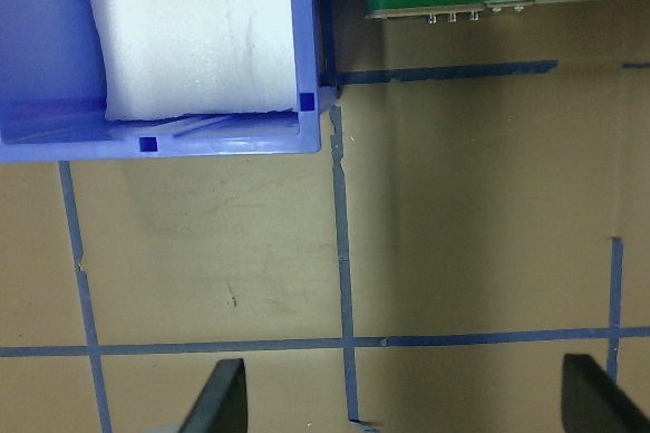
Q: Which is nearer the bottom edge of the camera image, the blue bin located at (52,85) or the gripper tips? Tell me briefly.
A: The gripper tips are nearer the bottom of the camera image than the blue bin located at (52,85).
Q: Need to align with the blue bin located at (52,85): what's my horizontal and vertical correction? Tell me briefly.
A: Just 8.9 inches to the left and 4.1 inches up.
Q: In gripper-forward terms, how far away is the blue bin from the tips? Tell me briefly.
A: Estimated 8.1 inches.
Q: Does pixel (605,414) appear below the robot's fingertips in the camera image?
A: Yes.
